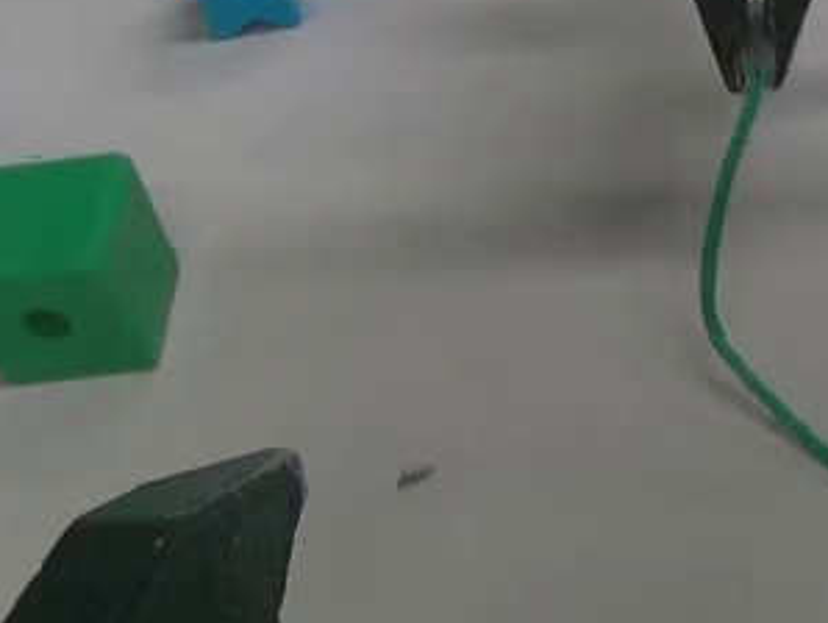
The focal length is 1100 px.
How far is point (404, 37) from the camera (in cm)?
26.5
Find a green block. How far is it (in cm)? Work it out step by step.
Pixel: (59, 271)
Edges: (45, 163), (70, 376)
Span in the image = sqrt((70 - 45)^2 + (376 - 163)^2) = 214 px
Physical span: about 3.8 cm
Distance = focal length * physical span / span in the image = 1100 * 3.8 / 214 = 19.5 cm
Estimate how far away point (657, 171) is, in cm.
22.4
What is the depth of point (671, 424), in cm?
18.4
